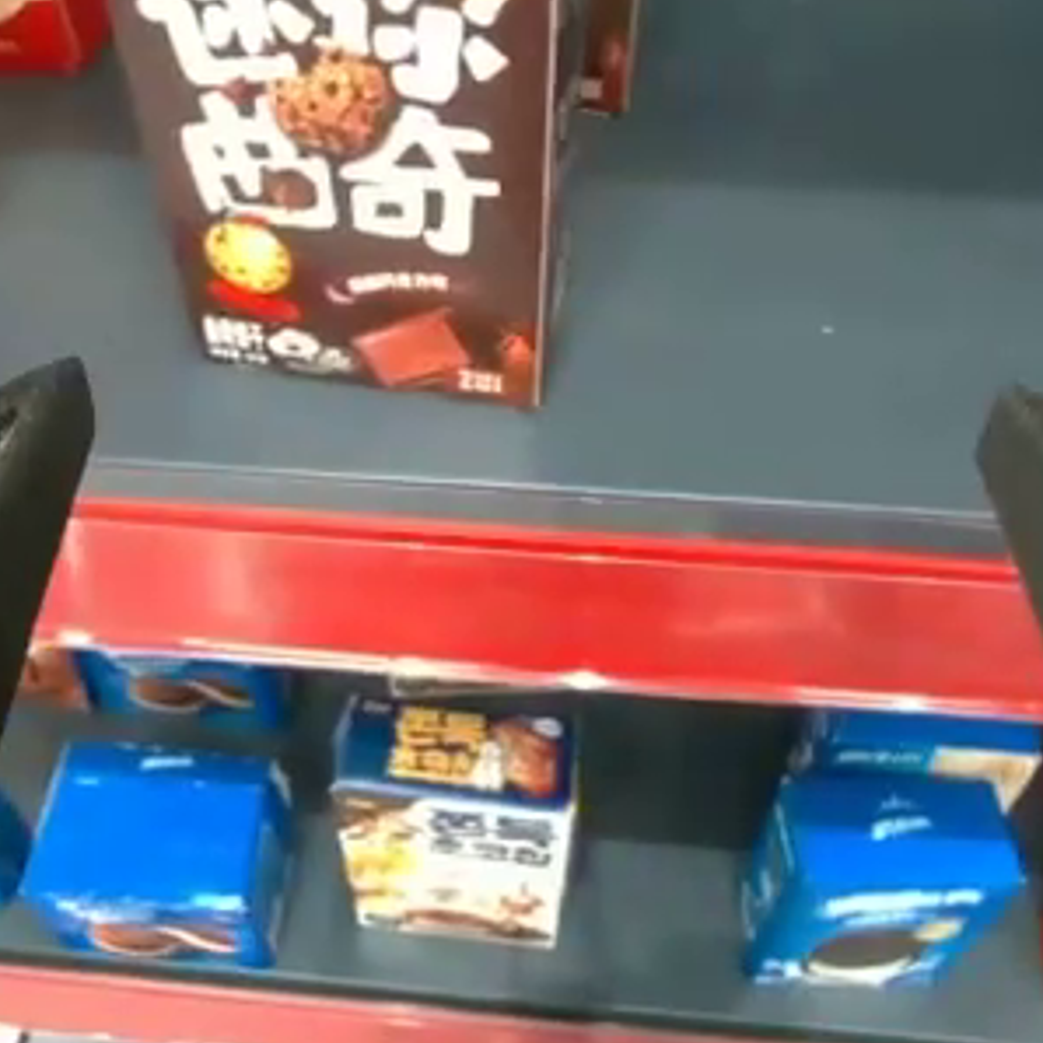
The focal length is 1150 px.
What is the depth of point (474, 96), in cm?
21.4
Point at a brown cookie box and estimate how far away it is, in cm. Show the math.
Position in the image: (358, 96)
Edges: (138, 119), (565, 119)
Size in the image = 565 - 138 = 427 px
Actual size: about 8.5 cm
Depth = focal length * actual size / size in the image = 1150 * 8.5 / 427 = 22.9 cm
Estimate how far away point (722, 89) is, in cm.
36.1
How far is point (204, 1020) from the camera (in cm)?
56.4
